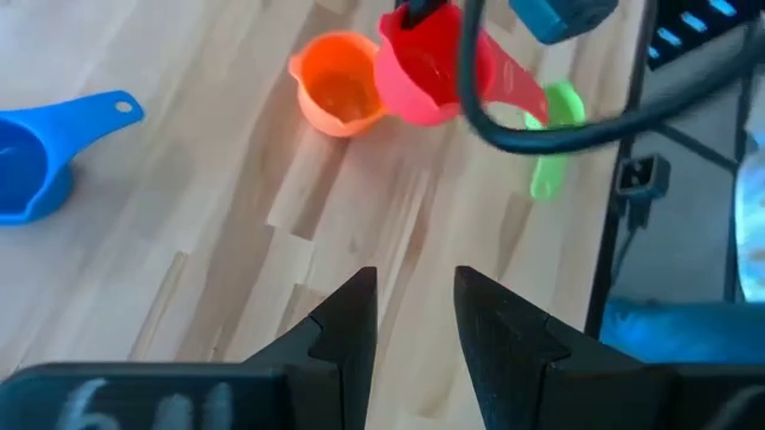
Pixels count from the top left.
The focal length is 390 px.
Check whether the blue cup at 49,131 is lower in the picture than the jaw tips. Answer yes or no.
no
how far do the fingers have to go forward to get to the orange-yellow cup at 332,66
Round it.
roughly 0.30 metres
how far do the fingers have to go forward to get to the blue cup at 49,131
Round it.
roughly 0.17 metres
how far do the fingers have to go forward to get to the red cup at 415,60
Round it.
roughly 0.20 metres
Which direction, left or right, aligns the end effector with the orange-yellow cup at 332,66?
left
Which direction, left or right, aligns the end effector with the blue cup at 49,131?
left
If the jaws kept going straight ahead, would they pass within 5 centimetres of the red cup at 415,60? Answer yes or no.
no
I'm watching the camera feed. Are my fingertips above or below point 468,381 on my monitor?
above
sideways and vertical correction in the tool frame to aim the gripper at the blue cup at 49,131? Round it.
left 0.24 metres, up 0.02 metres
